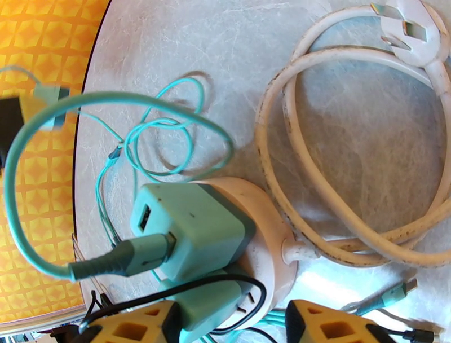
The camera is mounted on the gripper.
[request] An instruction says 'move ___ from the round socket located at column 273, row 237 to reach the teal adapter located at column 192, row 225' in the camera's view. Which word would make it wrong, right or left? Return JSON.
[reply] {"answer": "right"}
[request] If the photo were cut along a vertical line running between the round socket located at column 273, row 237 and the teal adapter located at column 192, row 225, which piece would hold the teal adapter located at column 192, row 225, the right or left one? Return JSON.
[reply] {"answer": "left"}
